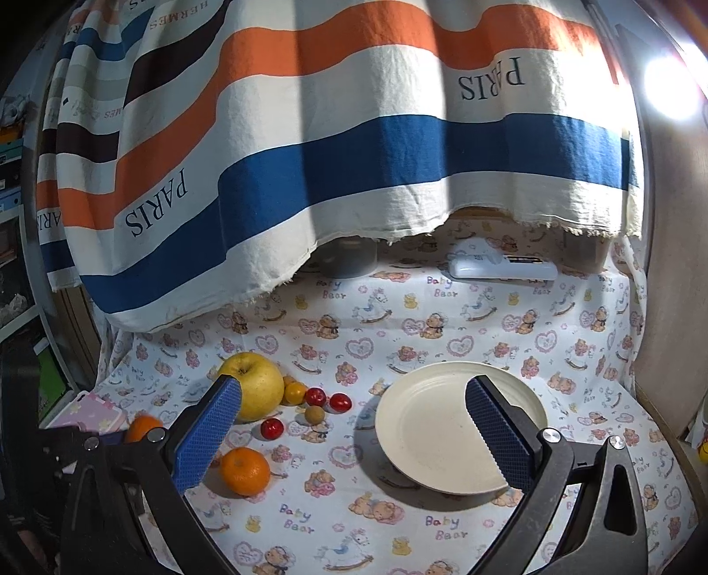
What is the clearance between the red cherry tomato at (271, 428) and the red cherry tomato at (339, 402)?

2.5 in.

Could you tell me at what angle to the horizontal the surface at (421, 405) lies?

5°.

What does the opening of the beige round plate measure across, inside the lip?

7.0 in.

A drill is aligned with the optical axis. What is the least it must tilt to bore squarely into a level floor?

69°.

